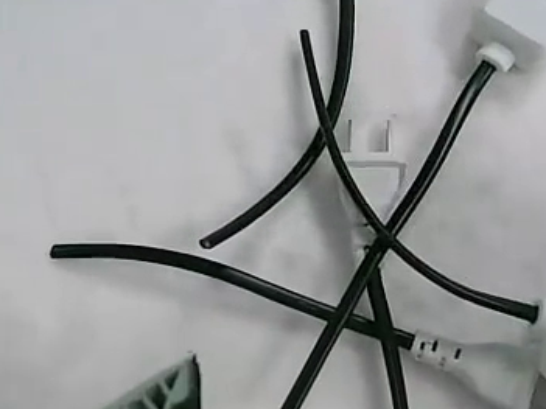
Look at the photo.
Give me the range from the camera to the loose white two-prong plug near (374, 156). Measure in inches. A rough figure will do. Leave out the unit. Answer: 9
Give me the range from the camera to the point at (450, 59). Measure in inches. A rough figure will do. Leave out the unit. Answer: 9
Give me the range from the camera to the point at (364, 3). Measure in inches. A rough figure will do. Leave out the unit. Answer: 10
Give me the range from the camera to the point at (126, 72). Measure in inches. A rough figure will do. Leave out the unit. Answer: 10
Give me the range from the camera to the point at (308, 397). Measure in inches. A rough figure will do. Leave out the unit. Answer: 8
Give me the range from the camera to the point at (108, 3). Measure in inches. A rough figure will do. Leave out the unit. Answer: 10
